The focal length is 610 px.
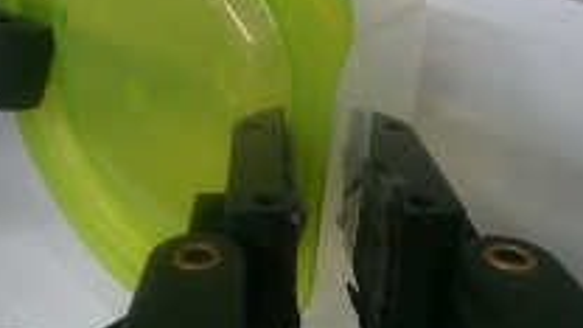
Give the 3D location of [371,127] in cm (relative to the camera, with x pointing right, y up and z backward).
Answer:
(1.3, 0.6, -10.2)

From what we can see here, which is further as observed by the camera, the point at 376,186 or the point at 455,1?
the point at 455,1

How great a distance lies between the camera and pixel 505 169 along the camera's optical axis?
6.34 inches

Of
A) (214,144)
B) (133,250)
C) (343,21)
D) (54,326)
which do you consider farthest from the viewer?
(54,326)

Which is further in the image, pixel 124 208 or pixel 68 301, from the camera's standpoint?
pixel 68 301

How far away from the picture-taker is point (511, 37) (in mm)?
179

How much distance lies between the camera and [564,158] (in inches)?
6.22

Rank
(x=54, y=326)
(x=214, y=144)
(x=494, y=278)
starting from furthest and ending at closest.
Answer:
(x=54, y=326) > (x=214, y=144) > (x=494, y=278)

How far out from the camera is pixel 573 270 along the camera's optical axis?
14.5cm

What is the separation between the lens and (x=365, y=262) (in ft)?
0.293

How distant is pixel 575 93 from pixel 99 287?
0.144 meters

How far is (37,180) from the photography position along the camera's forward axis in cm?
20.7

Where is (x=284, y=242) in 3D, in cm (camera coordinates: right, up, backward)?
(-0.1, -1.0, -7.7)

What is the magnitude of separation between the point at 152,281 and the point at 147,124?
7.7 centimetres

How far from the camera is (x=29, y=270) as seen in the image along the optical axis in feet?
0.624

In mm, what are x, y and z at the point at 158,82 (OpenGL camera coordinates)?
(-29, 18, -131)

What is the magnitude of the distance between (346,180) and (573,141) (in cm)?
8.3

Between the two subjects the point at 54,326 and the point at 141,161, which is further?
the point at 54,326

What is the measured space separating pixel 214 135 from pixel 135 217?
0.144 ft

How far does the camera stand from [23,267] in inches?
7.55

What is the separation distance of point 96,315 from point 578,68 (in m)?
0.152

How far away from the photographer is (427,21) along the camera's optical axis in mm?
189

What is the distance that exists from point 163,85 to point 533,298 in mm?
88
